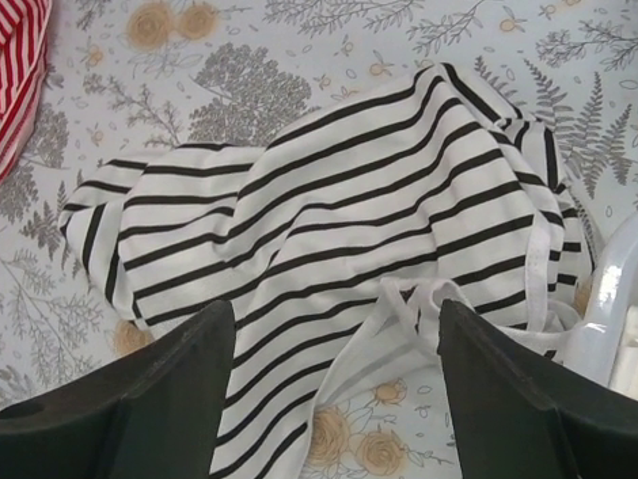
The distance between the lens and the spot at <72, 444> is 62 mm.
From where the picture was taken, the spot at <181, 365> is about 100 mm away.
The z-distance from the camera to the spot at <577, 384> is 85 mm.
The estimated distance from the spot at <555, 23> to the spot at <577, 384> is 312 mm.
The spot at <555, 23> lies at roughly 330 mm from the camera.
